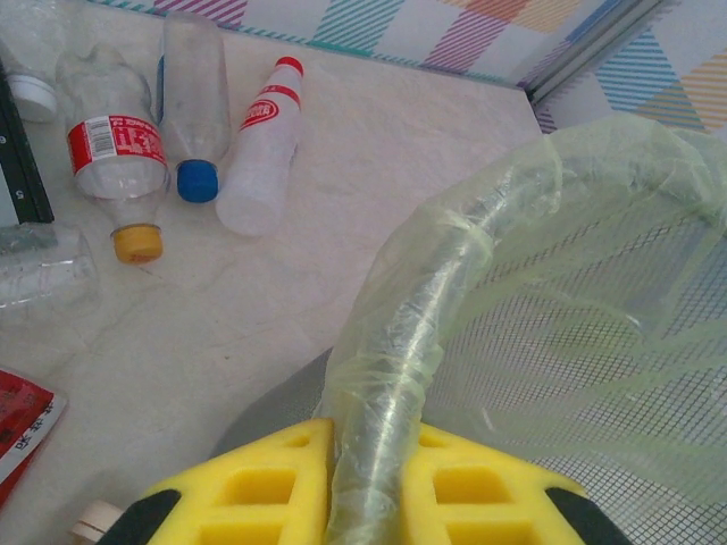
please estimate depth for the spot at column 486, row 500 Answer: 7.0 cm
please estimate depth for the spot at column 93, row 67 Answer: 33.2 cm
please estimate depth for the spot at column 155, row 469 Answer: 29.2 cm
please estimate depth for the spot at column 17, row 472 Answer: 24.5 cm
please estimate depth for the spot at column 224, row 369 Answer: 33.6 cm
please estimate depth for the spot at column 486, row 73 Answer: 68.7 cm
